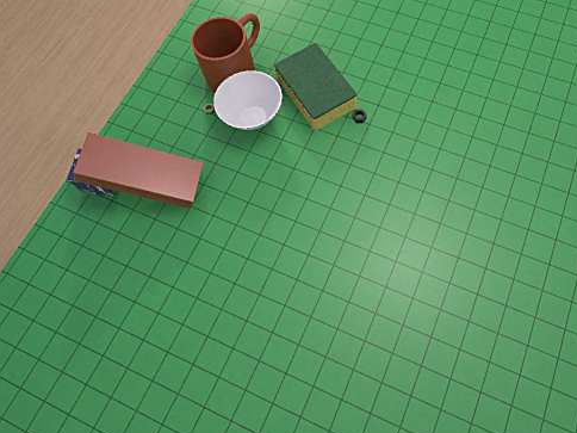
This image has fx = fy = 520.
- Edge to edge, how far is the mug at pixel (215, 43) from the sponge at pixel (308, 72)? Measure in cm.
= 3.1
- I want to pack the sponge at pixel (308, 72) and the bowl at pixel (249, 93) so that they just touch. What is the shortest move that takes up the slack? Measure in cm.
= 1.8
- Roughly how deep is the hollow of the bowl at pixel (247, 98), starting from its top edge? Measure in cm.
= 4.1
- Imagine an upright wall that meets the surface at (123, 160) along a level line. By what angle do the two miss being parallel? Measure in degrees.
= 68
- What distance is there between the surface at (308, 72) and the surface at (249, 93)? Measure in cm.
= 8.1
